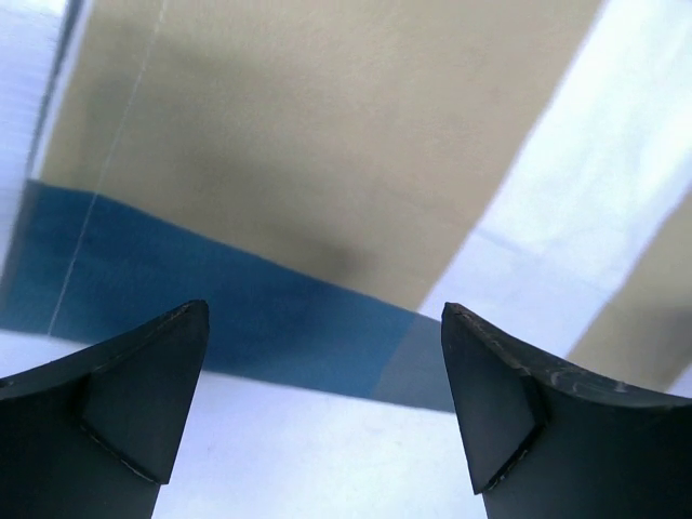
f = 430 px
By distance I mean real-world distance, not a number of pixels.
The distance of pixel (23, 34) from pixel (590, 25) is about twenty-one centimetres.
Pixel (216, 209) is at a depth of seventeen centimetres.
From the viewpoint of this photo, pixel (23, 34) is thirteen centimetres away.
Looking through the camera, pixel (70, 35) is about thirteen centimetres away.
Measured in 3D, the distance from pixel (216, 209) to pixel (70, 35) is seven centimetres.
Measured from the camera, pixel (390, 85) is seventeen centimetres away.
